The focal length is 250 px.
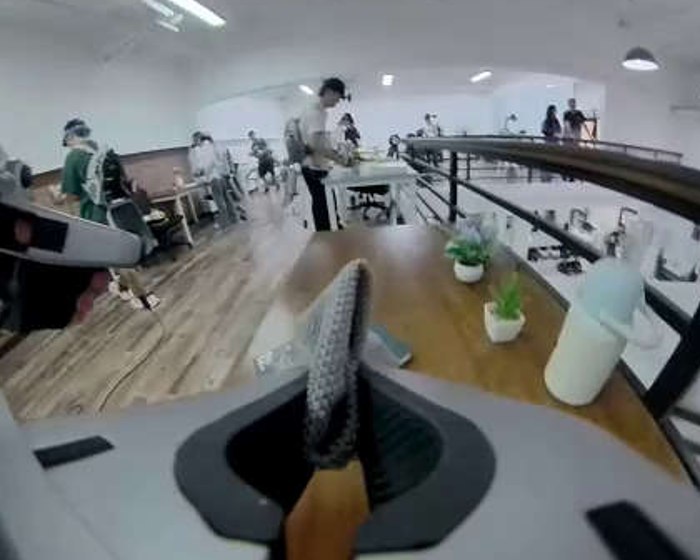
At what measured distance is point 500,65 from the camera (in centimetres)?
269.1

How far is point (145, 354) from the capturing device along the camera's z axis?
4.593 feet

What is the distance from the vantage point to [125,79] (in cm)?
203.4

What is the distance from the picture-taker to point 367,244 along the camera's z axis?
737 millimetres

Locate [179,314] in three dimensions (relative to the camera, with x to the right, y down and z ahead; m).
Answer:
(-1.366, 0.311, 1.798)

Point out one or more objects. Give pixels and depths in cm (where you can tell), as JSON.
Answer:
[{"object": "cloth", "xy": [335, 350], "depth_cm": 9.0}, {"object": "notebook", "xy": [387, 350]}]

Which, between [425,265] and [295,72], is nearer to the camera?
[425,265]

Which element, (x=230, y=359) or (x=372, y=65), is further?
(x=372, y=65)

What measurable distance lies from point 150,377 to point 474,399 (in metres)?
1.780

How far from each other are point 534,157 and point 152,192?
170.71 inches

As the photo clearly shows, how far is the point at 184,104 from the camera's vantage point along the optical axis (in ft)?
10.449

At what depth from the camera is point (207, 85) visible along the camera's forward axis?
10.256ft

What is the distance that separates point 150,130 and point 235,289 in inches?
121.75

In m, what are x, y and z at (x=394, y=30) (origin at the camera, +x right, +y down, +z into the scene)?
(0.674, -3.420, 2.478)

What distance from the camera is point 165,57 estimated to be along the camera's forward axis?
2.495 metres

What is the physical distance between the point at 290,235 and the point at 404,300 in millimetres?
2854

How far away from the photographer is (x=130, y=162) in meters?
2.558

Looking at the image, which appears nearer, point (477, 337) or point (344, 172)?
point (477, 337)
